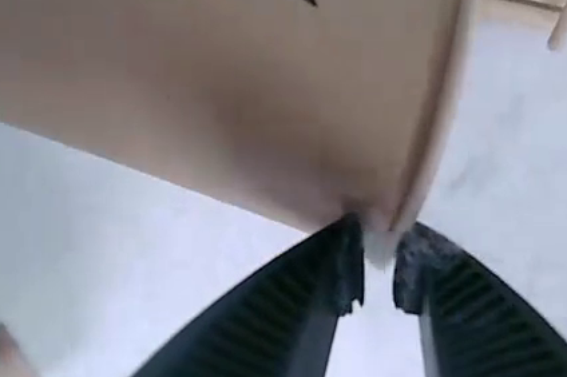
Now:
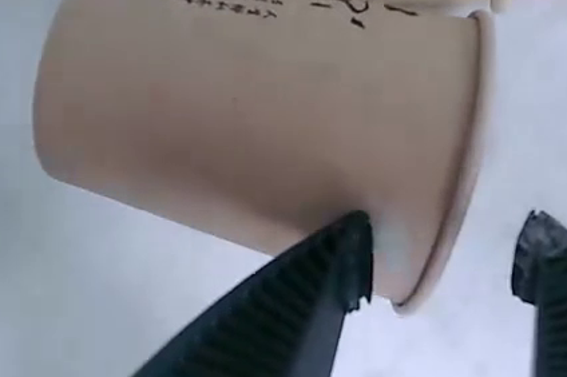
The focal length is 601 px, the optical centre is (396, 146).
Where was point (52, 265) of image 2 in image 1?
[5, 141]
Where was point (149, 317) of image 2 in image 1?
[90, 227]
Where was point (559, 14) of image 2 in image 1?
out of view
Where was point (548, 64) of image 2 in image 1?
out of view
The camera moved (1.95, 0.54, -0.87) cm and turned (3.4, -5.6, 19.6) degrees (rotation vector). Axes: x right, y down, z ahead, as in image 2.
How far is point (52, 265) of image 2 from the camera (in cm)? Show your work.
Match in image 1: (5, 141)
Lens distortion: small
With the camera's turn undone = (5, 141) rotated by (-3.4, 5.6, -19.6) degrees = (106, 291)
Parallax in x = 106 - 52 = 54 px
Pixels from centre = 106 - 396 = -290 px
Depth = (focal length × move right - pixels from centre × move ahead) / parallax = (601 × 1.95 - (-290) × (-0.87)) / 54 = (1171.95 - 252.3) / 54 = 919.65 / 54 = 17.0 cm
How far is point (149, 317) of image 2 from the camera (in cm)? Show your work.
Match in image 1: (90, 227)
Lens distortion: small
With the camera's turn undone = (90, 227) rotated by (-3.4, 5.6, -19.6) degrees = (205, 345)
Parallax in x = 205 - 149 = 56 px
Pixels from centre = 205 - 396 = -191 px
Depth = (focal length × move right - pixels from centre × move ahead) / parallax = (601 × 1.95 - (-191) × (-0.87)) / 56 = (1171.95 - 166.17) / 56 = 1005.78 / 56 = 18.0 cm
